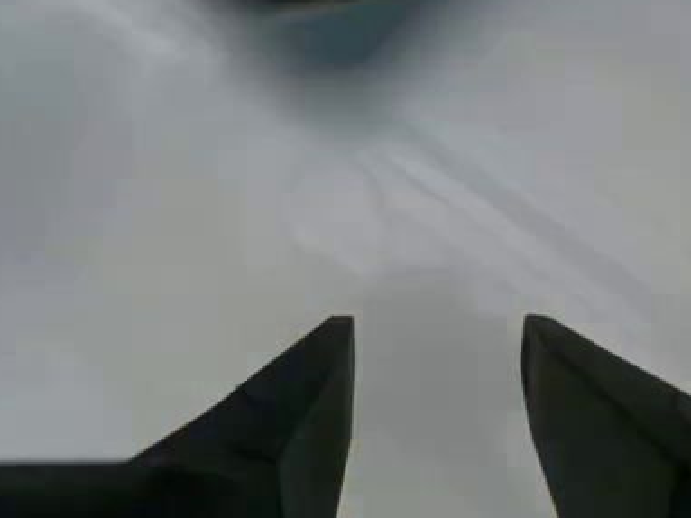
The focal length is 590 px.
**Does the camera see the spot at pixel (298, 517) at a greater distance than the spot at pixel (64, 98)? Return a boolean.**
false

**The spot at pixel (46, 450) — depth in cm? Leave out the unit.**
21.6

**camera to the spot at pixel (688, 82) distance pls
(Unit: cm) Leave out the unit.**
20.0

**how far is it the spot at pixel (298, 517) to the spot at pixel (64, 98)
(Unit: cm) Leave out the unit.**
20.6

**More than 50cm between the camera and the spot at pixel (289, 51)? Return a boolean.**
false

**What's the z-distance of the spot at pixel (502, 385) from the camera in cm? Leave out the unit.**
20.1

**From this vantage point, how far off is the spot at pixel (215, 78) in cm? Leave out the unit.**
21.9

